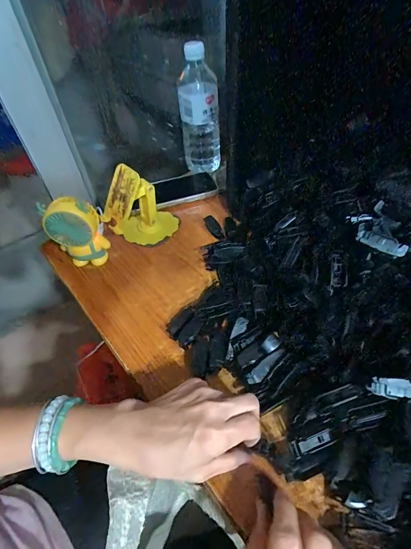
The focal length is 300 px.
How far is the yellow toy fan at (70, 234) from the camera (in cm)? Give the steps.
Endpoints: (62, 196), (85, 265)
Real span ~ 10.4 cm
Apparent span = sqrt((85 - 62)**2 + (265 - 196)**2) = 73 px
Depth = focal length * real span / apparent span = 300 * 10.4 / 73 = 42.7 cm
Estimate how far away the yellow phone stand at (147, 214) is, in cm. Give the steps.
Endpoints: (112, 179), (176, 231)
Real span ~ 12.9 cm
Apparent span = sqrt((176 - 112)**2 + (231 - 179)**2) = 82 px
Depth = focal length * real span / apparent span = 300 * 12.9 / 82 = 47.2 cm
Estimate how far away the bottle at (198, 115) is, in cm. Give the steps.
Endpoints: (196, 40), (201, 173)
Real span ~ 24.7 cm
Apparent span = sqrt((201 - 196)**2 + (173 - 40)**2) = 133 px
Depth = focal length * real span / apparent span = 300 * 24.7 / 133 = 55.7 cm
